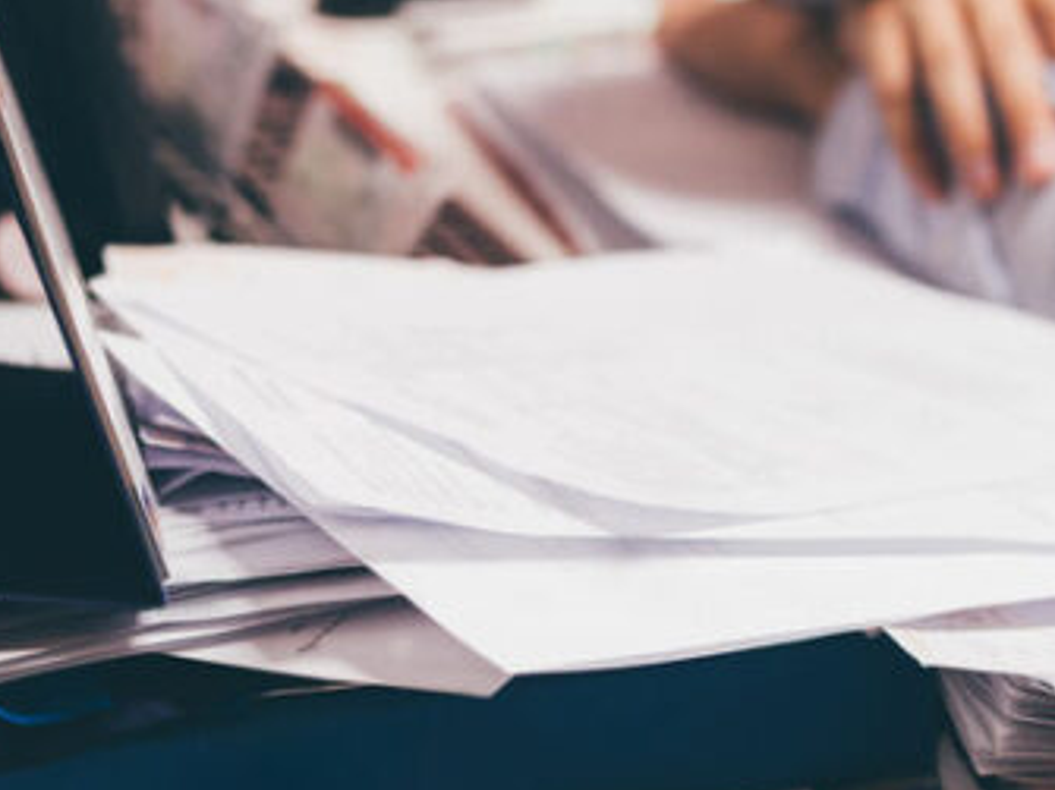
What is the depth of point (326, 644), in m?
0.546
